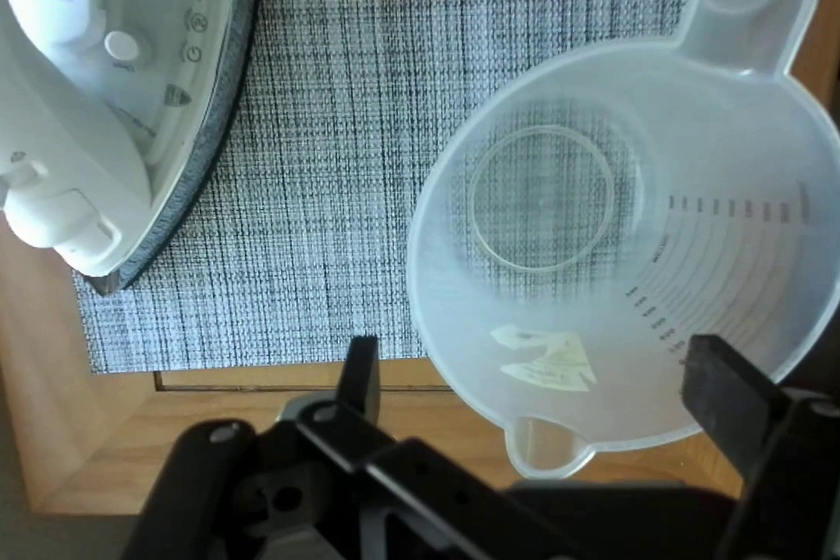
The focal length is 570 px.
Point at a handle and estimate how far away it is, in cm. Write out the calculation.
Position in the image: (740, 31)
Edges: (679, 35), (803, 35)
Apparent span = 803 - 679 = 124 px
True span ≈ 3.4 cm
Depth = focal length · true span / apparent span = 570 · 3.4 / 124 = 15.6 cm
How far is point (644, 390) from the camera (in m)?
0.211
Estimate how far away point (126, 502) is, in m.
0.326
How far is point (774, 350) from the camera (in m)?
0.192
